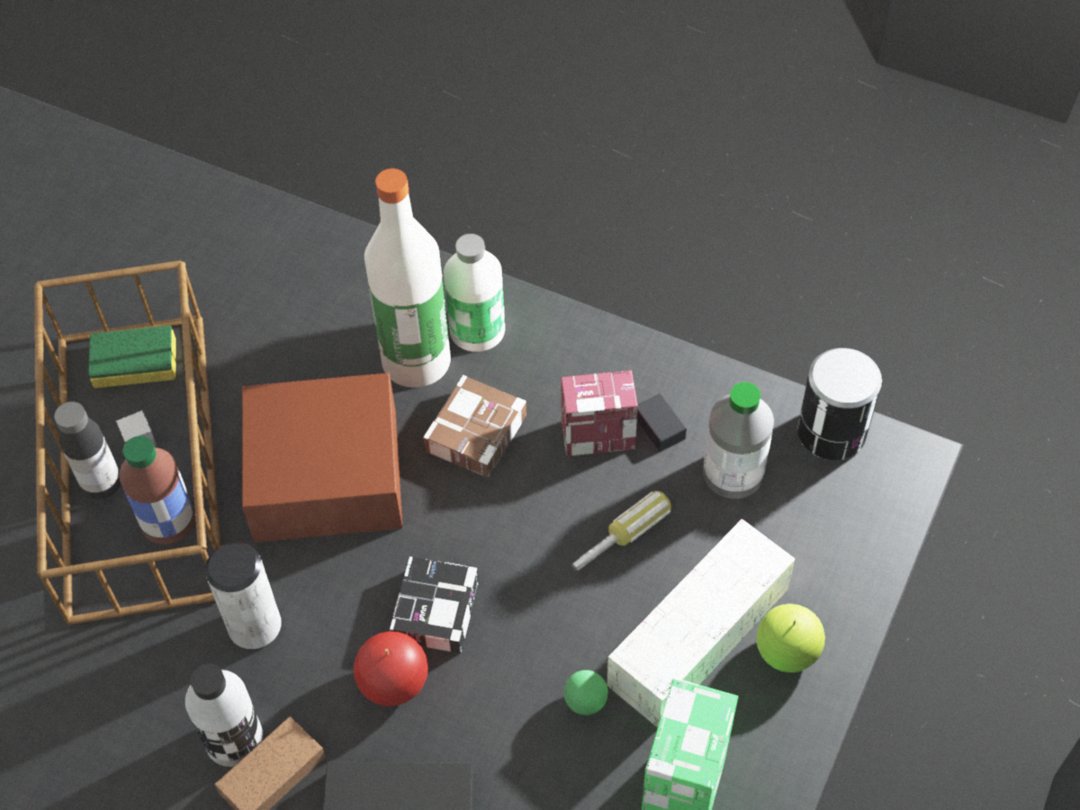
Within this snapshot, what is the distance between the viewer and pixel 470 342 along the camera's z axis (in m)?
1.84

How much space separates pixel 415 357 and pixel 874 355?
1137 mm

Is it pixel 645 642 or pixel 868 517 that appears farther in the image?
pixel 868 517

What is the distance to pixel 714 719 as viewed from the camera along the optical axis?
1.45 metres

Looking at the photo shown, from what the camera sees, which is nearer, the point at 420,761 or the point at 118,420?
the point at 420,761

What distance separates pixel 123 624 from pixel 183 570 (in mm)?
81

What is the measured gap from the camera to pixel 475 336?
6.018 ft

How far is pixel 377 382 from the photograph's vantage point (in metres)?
1.75

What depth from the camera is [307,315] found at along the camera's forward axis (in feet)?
6.20

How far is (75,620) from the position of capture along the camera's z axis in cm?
167.5

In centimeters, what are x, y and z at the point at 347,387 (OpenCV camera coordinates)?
(-20.2, -1.8, 174.5)

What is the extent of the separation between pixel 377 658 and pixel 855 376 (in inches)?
22.06

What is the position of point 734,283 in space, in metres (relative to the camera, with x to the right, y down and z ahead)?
(0.326, -0.203, 2.783)

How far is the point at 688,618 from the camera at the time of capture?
1.60m

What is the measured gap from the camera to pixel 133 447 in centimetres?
162.7

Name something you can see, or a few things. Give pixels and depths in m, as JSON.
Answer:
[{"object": "bottle", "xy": [474, 295], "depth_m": 1.773}]

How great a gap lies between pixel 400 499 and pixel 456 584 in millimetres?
125
